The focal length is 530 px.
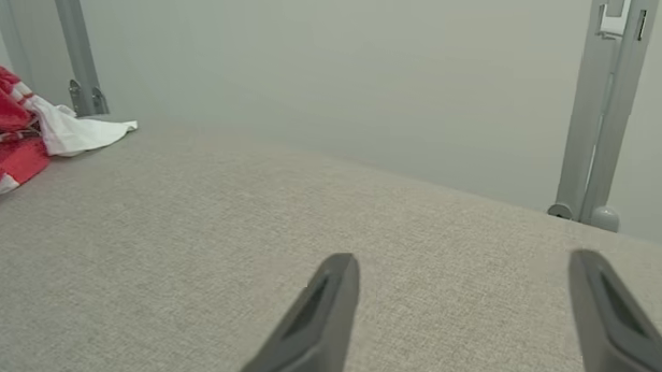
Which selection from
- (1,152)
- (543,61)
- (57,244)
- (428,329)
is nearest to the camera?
(428,329)

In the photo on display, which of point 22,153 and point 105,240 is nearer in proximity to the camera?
point 105,240

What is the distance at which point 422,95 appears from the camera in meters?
0.79

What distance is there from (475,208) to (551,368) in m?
0.20

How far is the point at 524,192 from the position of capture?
0.75 m

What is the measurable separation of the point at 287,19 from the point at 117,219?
22.11 inches

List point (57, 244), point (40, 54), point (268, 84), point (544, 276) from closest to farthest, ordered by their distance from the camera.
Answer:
point (544, 276)
point (57, 244)
point (268, 84)
point (40, 54)

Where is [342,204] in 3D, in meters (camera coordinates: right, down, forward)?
(0.010, 0.016, 0.436)

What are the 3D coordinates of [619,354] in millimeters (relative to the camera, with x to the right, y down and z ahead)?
(44, 26, 73)

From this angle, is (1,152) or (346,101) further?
(346,101)

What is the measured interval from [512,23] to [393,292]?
492 mm

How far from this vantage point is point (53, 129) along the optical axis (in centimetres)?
52.1

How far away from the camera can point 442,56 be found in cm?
75.2

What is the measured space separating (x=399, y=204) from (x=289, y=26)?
1.793 ft

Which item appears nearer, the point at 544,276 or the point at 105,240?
the point at 544,276

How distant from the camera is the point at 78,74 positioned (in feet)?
4.13

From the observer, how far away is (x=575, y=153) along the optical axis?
27.05 inches

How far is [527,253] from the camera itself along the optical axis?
361mm

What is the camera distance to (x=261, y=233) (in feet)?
1.29

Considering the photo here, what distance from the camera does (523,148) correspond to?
0.73 m

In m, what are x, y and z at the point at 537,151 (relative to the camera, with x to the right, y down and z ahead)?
(0.290, -0.051, 0.714)

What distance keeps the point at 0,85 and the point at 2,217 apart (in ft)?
0.39

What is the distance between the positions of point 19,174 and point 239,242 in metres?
0.22
